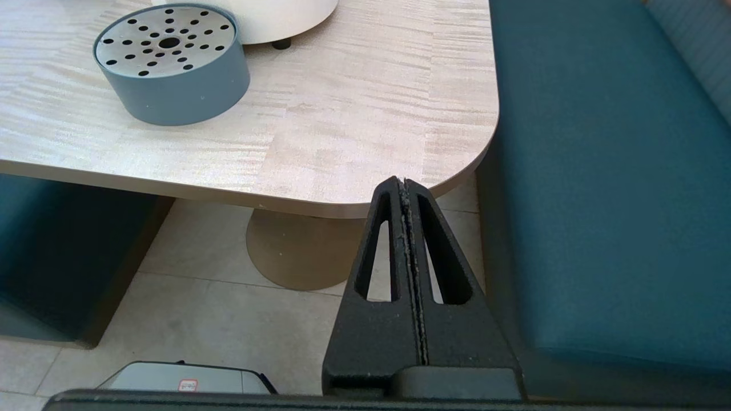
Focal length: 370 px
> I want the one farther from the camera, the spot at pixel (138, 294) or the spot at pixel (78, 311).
The spot at pixel (138, 294)
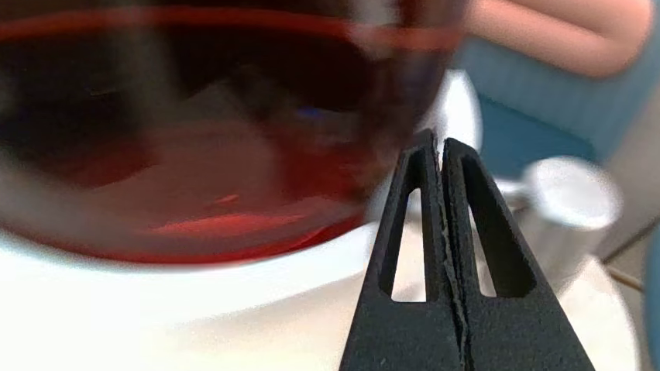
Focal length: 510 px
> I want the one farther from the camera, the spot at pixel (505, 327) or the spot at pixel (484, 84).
The spot at pixel (484, 84)
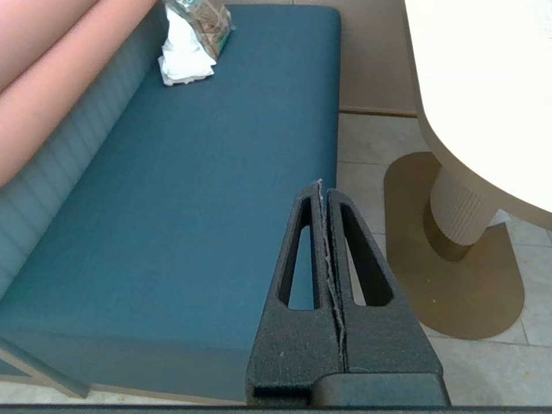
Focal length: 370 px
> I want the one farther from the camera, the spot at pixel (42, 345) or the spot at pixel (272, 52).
The spot at pixel (272, 52)
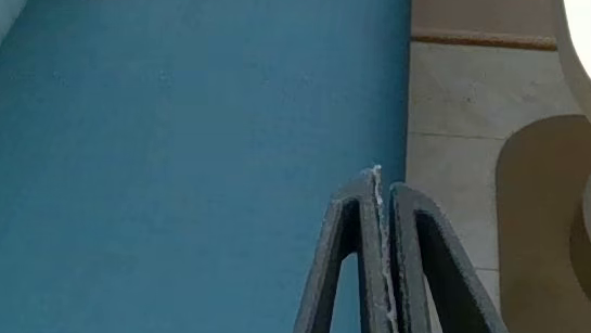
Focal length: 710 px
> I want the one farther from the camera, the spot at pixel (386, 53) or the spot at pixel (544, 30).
The spot at pixel (544, 30)
